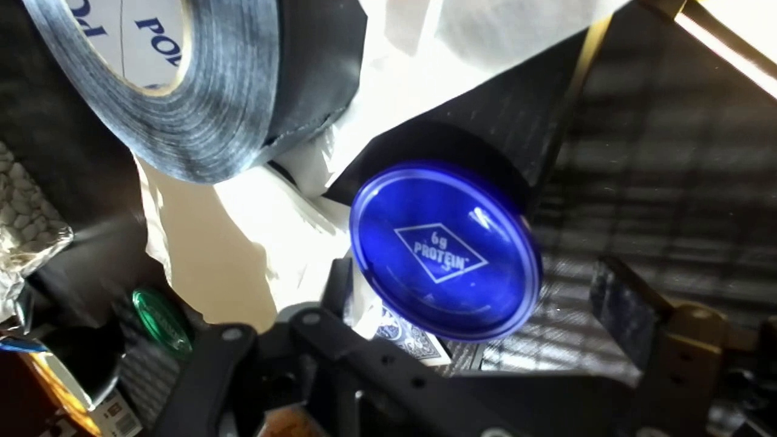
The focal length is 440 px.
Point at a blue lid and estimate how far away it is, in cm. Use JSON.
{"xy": [446, 255], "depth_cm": 19.5}
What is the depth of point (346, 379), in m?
0.091
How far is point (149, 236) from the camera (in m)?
0.348
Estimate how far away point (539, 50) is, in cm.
13.5
